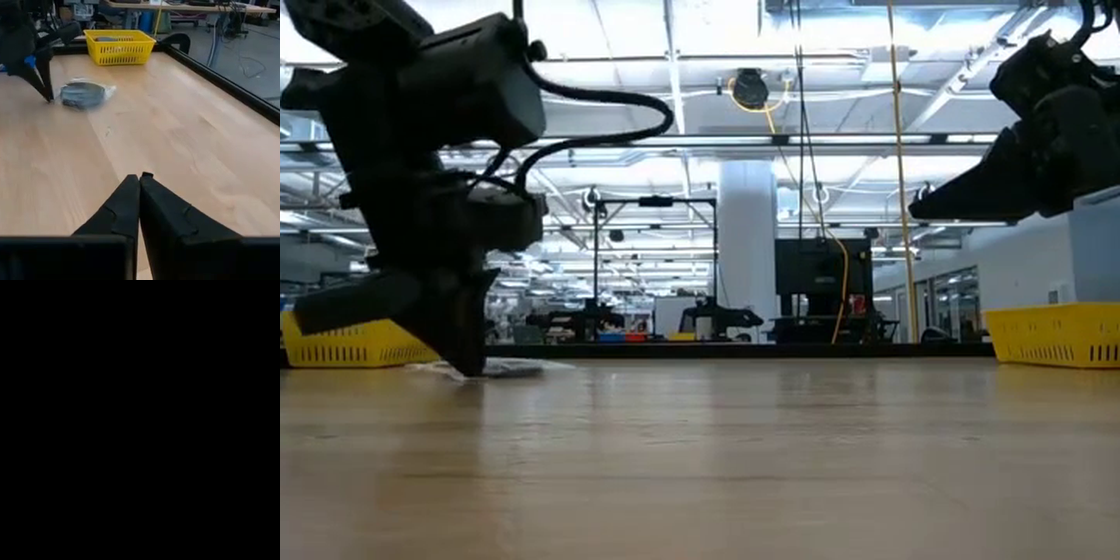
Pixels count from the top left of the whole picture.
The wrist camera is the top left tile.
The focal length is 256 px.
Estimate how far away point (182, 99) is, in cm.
48.5
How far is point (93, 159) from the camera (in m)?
0.317
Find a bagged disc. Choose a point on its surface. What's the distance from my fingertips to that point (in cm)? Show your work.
Where the fingertips would meet: pixel (136, 185), depth ≈ 10.9 cm
Bagged disc: pixel (84, 93), depth ≈ 44.8 cm
Ahead = object depth - fingertip depth = 44.8 - 10.9 = 33.9 cm
Right of the fingertips ≈ -5.9 cm
Down from the fingertips ≈ -10.3 cm
Total distance = √(ahead² + right² + down²) = √(33.9² + (-5.9)² + (-10.3)²) = 35.9 cm
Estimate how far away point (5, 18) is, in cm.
31.0
